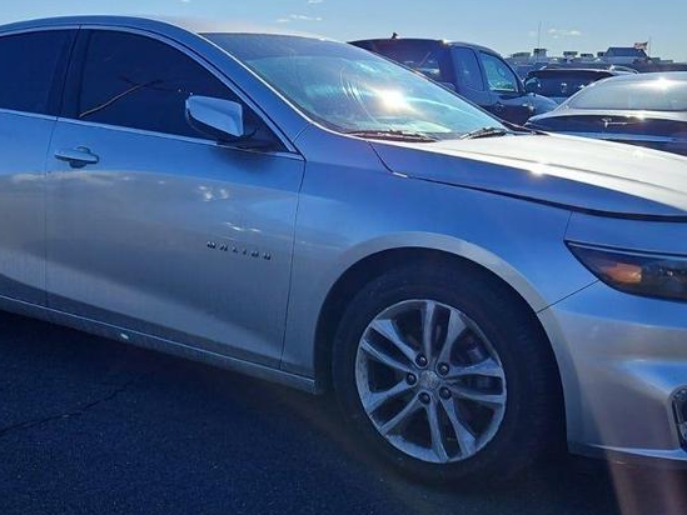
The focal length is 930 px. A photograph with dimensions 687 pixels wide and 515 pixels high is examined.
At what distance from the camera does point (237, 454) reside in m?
3.49

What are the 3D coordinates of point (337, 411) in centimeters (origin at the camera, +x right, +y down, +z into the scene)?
(-3, 65, 392)

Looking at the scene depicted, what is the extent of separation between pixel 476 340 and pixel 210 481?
104 centimetres

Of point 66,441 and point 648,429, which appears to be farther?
point 66,441

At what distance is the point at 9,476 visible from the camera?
320cm

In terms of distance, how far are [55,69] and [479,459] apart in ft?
8.63

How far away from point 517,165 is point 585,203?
12.9 inches

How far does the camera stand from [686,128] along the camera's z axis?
6.78 metres

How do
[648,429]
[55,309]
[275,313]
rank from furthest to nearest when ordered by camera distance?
[55,309] → [275,313] → [648,429]

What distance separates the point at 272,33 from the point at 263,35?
0.12m

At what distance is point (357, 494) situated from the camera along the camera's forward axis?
322cm

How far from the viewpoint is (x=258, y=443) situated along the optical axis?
360 cm

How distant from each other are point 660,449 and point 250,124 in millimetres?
1844

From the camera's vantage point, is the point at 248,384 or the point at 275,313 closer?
the point at 275,313

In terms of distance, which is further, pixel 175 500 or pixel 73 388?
pixel 73 388

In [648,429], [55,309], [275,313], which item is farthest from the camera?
[55,309]

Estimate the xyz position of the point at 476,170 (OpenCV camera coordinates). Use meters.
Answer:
(0.45, -0.30, 3.21)

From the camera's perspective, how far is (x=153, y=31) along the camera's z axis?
403 centimetres

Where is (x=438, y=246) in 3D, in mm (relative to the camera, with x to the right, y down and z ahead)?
(314, -37, 3126)

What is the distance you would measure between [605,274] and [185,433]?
1726mm

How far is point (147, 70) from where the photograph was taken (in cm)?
398

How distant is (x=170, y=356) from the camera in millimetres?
4584

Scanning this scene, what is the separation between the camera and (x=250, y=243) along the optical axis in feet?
11.4
